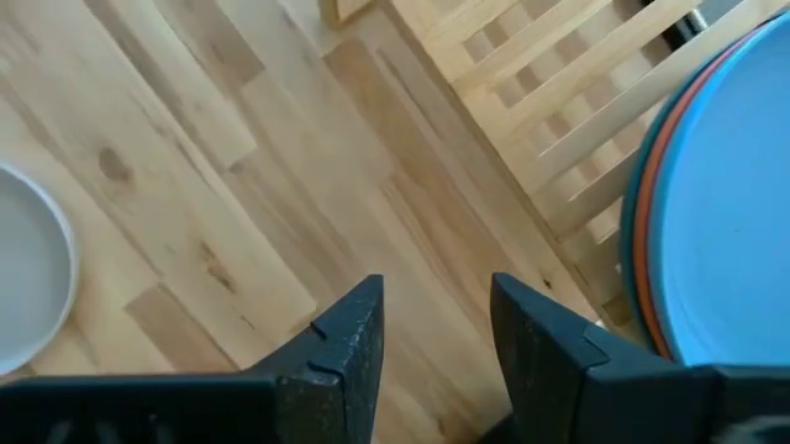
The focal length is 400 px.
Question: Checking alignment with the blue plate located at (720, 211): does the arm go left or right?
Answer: right

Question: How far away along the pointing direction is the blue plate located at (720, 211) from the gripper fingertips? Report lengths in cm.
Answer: 7.6

